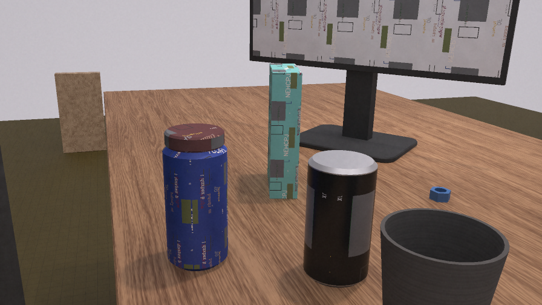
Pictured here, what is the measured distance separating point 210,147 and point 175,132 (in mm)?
39

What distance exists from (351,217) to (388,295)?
4.16 inches

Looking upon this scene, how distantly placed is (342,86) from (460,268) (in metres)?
1.37

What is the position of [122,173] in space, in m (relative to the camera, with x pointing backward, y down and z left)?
(-0.745, 0.033, 0.238)

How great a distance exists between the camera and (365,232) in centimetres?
43.9

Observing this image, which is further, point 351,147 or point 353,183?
point 351,147

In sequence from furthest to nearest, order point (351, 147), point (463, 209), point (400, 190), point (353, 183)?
point (351, 147) → point (400, 190) → point (463, 209) → point (353, 183)

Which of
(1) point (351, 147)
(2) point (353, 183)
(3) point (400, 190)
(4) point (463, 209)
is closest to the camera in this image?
(2) point (353, 183)

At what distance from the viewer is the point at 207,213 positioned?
0.45m

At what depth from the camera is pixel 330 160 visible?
0.44m

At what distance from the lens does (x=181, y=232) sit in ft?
1.50

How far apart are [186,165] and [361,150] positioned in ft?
1.60

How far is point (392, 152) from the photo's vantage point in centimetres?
84.9

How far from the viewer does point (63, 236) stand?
227.0 cm

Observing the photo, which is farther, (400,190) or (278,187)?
(400,190)

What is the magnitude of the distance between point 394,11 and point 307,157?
0.984ft

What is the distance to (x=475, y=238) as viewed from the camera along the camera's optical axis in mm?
346

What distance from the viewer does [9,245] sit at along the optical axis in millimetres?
1409

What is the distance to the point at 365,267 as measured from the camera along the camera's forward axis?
45.4 cm

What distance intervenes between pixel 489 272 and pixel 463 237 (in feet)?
0.21

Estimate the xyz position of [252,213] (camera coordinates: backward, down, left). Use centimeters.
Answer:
(-60.9, 8.0, 2.4)

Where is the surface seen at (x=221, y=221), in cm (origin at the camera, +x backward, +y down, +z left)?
(-46.8, 6.9, 5.0)

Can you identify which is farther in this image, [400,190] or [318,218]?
[400,190]
